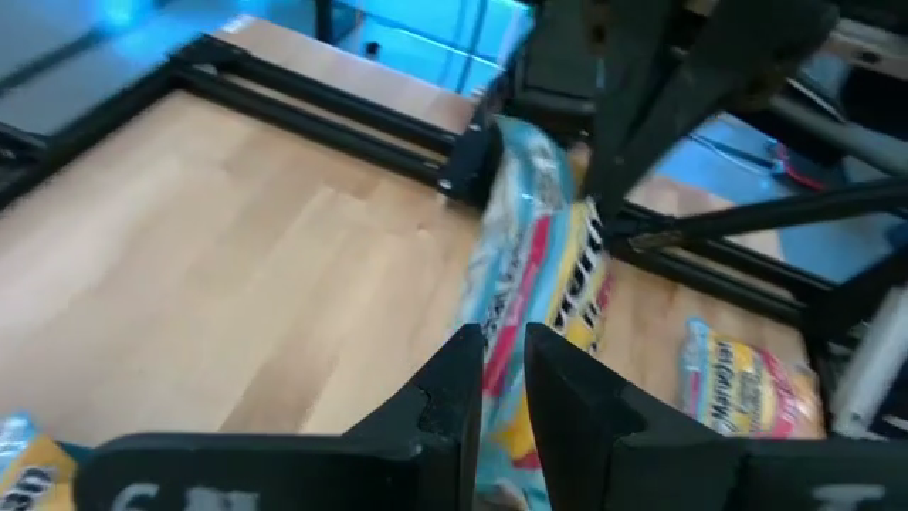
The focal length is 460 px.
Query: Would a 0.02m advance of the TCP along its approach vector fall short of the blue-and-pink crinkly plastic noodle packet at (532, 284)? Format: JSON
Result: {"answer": true}
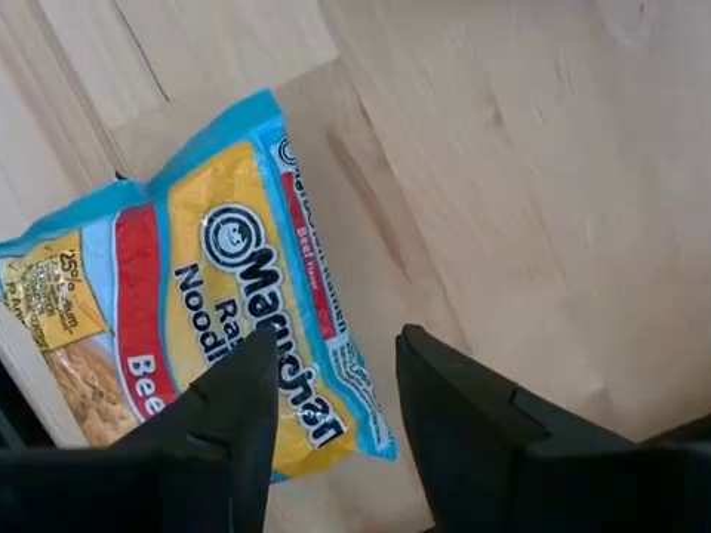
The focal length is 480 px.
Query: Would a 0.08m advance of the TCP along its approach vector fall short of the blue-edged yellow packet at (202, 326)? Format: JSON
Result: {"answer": false}
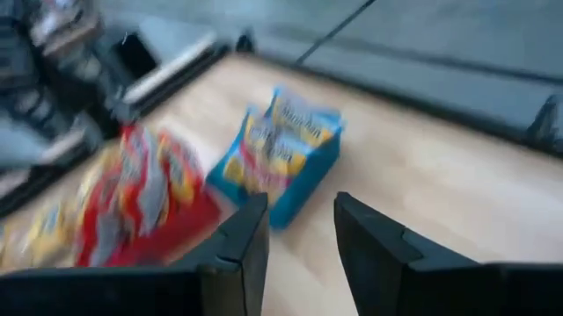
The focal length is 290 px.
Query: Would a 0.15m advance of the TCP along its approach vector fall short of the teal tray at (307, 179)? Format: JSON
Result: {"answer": true}
